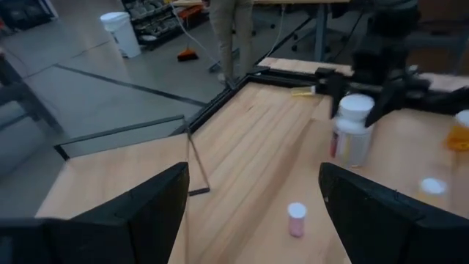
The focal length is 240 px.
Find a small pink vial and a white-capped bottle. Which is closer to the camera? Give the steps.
Small pink vial: at (297, 209), depth ≈ 34.1 cm
White-capped bottle: at (350, 142), depth ≈ 41.2 cm
Depths: 34.1 < 41.2
Closer to the camera: small pink vial
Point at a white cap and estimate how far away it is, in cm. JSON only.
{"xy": [357, 103], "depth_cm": 39.4}
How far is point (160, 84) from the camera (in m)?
2.827
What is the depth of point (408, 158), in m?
0.453
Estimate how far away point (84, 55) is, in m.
4.087
